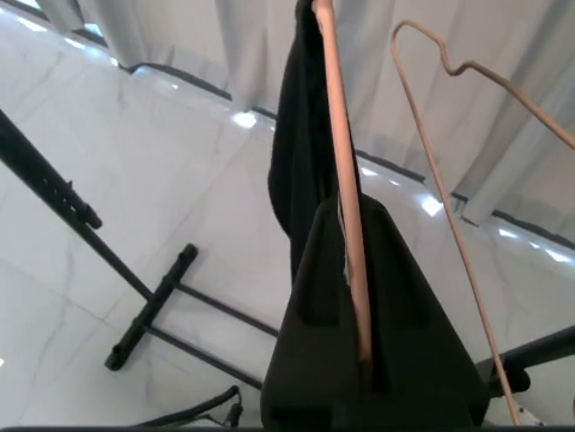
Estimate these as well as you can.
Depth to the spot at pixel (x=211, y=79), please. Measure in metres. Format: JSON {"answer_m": 1.54}
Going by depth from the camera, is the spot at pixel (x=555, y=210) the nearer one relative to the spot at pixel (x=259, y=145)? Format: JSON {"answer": true}
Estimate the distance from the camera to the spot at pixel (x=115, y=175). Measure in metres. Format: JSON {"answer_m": 1.39}
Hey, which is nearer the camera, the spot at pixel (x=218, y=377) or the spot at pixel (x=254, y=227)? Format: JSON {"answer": "spot at pixel (x=218, y=377)"}
